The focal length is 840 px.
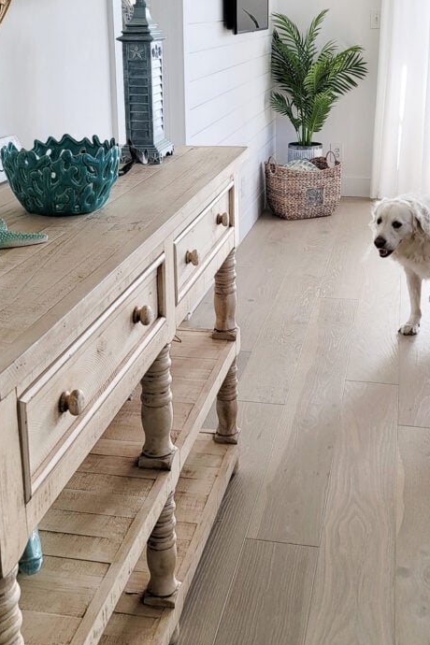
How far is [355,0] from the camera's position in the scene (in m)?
5.71

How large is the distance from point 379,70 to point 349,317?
2676 millimetres

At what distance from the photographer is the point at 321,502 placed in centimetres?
228

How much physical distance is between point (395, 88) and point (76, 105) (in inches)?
153

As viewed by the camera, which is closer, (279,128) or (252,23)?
(252,23)

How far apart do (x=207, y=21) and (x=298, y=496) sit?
244 cm

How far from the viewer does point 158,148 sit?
193 cm

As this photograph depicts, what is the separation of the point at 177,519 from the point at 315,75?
161 inches

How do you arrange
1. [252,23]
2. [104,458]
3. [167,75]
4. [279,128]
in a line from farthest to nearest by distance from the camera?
[279,128] → [252,23] → [167,75] → [104,458]

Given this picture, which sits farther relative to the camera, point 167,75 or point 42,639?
point 167,75

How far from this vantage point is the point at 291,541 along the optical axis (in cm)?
211

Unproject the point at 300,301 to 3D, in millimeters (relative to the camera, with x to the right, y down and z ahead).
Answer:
(395, -98, 3879)

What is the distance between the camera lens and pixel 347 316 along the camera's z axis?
370cm

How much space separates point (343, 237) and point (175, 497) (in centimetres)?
318

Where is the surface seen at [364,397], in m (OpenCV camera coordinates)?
(0.51, 0.26, 2.90)

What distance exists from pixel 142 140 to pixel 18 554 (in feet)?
3.88

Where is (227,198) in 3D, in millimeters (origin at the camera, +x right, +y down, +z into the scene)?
(31, -307, 2065)

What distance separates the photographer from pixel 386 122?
227 inches

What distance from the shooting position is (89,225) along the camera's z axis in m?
1.37

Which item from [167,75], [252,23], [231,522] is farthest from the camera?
[252,23]

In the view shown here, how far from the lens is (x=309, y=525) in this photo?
2.18 metres

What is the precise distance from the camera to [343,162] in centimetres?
610

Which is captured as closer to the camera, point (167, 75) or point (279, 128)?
point (167, 75)
